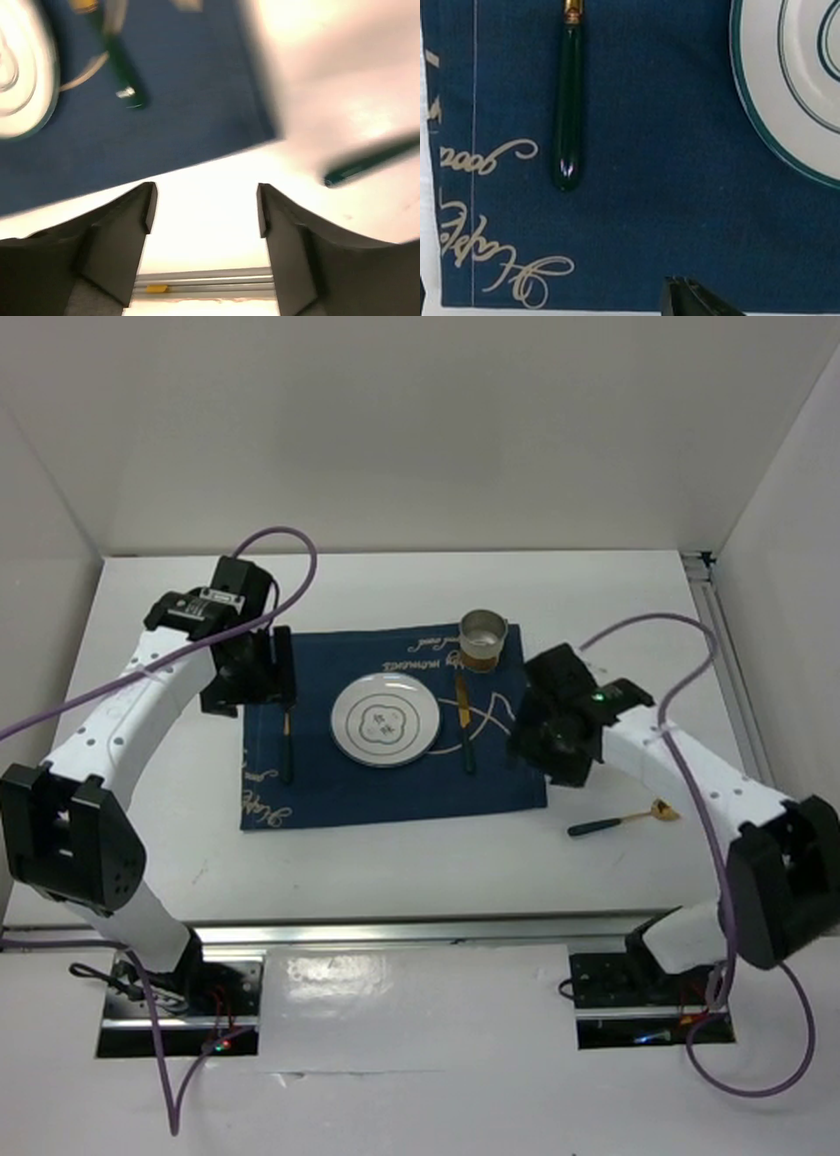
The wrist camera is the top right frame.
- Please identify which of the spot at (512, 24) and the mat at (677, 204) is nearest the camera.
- the spot at (512, 24)
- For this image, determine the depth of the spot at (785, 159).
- Its depth is about 294 mm.
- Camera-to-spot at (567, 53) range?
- Roughly 271 mm.
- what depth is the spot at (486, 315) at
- Maybe 323 mm.
